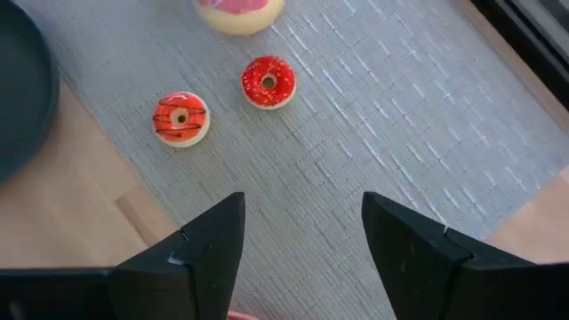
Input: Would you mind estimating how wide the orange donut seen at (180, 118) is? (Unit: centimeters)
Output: Best guess: 4.7 centimeters.
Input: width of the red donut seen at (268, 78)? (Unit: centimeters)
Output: About 4.8 centimeters, judging by the image.
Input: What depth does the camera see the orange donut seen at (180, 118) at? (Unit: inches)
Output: About 10.6 inches.
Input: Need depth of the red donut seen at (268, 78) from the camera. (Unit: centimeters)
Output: 27.6 centimeters, roughly.
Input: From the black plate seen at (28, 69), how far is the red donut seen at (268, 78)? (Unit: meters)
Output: About 0.218 meters.
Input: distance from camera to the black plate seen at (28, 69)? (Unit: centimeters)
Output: It's about 26.2 centimeters away.
